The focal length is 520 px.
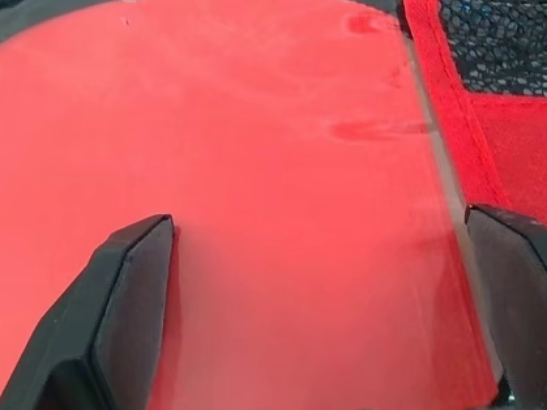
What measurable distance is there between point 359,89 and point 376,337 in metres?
0.075

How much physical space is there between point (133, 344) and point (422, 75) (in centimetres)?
11.5

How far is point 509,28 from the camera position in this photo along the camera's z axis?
0.542 ft

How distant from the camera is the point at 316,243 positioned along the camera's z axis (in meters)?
0.132

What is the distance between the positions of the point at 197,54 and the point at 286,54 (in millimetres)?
28

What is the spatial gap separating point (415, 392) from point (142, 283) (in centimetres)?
6.5

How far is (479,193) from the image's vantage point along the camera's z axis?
0.443ft

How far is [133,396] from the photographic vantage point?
93mm

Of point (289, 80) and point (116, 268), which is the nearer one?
point (116, 268)

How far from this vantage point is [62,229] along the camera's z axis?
0.428 feet

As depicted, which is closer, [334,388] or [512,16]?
[334,388]

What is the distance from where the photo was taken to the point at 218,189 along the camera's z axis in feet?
0.455

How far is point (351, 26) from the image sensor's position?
167 millimetres

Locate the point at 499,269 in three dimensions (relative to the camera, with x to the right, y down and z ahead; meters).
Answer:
(0.046, 0.013, 0.105)

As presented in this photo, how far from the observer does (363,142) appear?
5.81 inches

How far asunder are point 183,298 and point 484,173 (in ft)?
0.280

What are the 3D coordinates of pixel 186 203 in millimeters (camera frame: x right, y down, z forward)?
(-23, 0, 136)

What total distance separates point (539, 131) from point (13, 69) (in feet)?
0.511

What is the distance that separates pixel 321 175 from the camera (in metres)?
0.142

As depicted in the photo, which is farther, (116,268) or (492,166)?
(492,166)

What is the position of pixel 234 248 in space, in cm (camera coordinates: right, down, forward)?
(-1.0, 1.1, 13.0)
